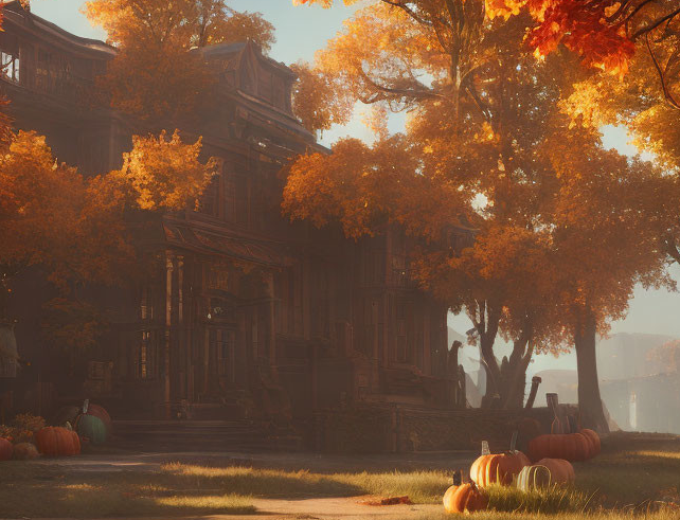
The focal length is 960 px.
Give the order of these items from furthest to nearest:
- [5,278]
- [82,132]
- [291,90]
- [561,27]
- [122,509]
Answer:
[291,90] > [82,132] > [5,278] > [122,509] > [561,27]

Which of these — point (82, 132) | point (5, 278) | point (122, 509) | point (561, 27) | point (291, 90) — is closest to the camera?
point (561, 27)

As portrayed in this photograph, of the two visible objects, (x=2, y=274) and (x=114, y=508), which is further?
(x=2, y=274)

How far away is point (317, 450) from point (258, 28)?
23.7 meters

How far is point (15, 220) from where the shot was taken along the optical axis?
24.9 meters

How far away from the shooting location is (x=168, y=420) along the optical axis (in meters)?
25.3

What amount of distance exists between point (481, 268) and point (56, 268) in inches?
470

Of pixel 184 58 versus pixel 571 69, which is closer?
pixel 571 69

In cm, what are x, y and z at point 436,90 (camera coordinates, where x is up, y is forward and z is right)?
(628, 3603, 361)

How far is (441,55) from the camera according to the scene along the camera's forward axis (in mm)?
34579

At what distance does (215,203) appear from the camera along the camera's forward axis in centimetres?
3106

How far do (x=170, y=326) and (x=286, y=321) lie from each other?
21.6 feet

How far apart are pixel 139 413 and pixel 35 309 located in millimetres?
4498

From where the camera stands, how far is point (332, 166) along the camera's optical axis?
29933mm

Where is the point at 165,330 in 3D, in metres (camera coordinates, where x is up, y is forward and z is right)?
(-1.97, 26.85, -4.81)

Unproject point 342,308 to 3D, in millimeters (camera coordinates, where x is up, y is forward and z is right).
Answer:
(-1727, 34027, 101)

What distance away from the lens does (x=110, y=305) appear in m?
29.2

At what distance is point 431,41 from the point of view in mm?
32286

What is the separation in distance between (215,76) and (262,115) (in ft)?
8.06

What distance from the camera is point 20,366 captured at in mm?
26887

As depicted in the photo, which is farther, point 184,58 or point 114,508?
point 184,58

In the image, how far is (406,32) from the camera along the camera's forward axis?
34942mm

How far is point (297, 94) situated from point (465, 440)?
19485 millimetres
